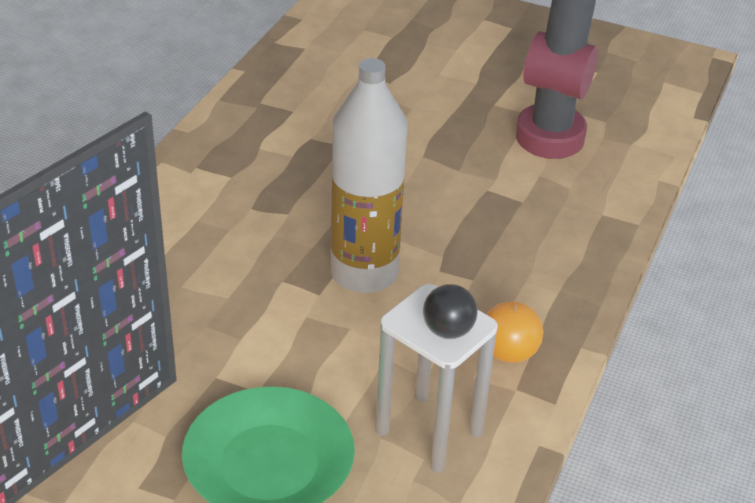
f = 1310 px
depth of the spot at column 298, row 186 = 1.82 m
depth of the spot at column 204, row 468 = 1.42 m
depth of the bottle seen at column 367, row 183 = 1.55 m
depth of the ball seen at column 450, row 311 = 1.32 m
